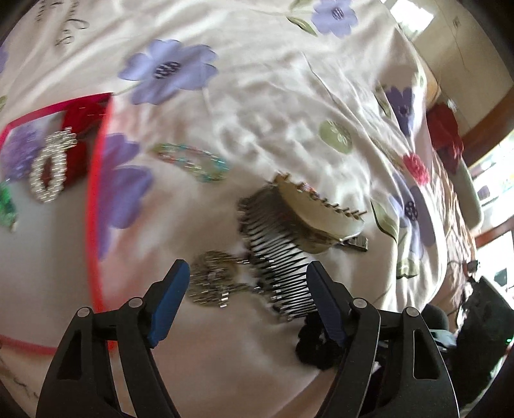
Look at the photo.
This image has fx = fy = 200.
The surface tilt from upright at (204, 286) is 86°.
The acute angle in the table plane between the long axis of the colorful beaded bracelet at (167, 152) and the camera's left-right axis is 25°.
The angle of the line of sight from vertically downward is 30°.
